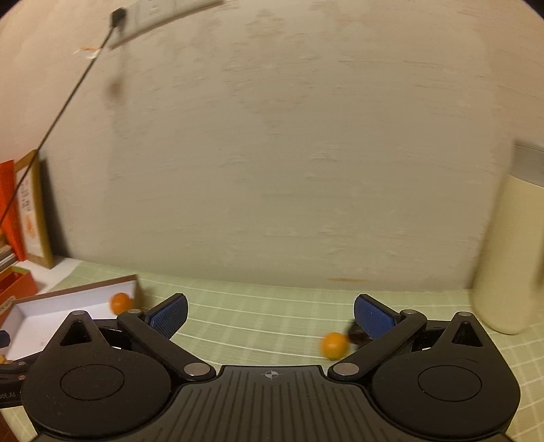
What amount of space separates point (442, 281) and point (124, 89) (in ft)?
2.203

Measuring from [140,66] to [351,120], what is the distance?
1.225 feet

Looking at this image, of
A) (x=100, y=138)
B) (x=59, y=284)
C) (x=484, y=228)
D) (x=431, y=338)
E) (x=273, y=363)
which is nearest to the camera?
(x=431, y=338)

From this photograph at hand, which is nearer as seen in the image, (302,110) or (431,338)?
(431,338)

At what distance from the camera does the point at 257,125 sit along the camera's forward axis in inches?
13.54

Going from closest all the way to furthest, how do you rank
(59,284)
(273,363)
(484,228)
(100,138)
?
(273,363), (484,228), (100,138), (59,284)

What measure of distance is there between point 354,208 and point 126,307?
38.6cm

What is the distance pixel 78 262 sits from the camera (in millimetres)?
547

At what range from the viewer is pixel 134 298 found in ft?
1.164

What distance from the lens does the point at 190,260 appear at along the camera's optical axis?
473 mm

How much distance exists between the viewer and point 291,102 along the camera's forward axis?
1.045 feet

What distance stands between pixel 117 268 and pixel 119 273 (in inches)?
1.92

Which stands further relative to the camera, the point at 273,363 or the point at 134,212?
the point at 134,212

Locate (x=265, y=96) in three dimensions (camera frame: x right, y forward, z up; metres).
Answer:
(-0.008, 0.323, 0.197)

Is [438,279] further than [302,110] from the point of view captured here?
Yes

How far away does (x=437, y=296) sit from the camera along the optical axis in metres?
0.346

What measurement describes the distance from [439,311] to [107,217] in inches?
26.54

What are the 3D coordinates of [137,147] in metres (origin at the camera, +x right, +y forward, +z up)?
(-0.247, 0.404, 0.163)

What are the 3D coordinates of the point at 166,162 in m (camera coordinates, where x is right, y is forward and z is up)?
(-0.181, 0.403, 0.127)

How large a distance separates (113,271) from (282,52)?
21.65 inches

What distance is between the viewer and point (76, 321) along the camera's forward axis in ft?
0.224

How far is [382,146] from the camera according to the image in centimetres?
31.2

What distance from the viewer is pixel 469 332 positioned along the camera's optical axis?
66 mm
